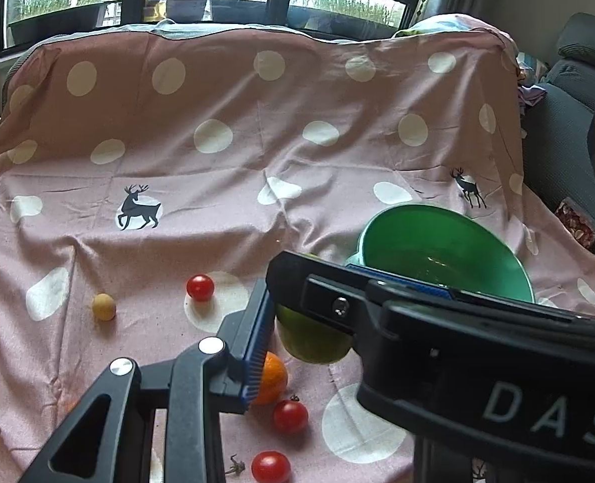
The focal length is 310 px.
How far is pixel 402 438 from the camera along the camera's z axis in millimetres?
194

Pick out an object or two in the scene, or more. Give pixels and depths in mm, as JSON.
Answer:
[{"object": "green fruit", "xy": [317, 340], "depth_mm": 110}, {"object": "green bowl", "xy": [422, 245], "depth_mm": 372}, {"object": "grey seat", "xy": [563, 98], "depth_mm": 573}, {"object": "small yellow fruit", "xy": [104, 306], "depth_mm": 254}, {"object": "pink spotted cloth", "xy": [221, 110], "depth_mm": 502}]

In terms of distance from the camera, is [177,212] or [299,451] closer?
[299,451]

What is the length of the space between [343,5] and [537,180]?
113.6 centimetres

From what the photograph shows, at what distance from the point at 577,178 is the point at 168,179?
879 millimetres

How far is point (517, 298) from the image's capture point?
0.28m

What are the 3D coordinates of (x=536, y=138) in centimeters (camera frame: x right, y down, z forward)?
(63.0, -26.0, 59.7)

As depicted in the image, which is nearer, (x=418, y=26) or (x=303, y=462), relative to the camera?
(x=303, y=462)

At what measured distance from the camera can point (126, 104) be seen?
47.3 cm

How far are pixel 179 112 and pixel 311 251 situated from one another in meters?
0.38

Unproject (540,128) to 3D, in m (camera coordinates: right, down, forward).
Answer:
(0.656, -0.291, 0.595)

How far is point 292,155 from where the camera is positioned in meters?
0.50

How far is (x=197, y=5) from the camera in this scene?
937 millimetres

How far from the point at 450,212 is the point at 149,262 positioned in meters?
0.36

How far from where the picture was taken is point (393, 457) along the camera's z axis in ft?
0.61

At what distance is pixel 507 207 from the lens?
0.55m

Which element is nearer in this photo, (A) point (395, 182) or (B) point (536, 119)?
(A) point (395, 182)

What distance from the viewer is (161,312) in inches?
11.22
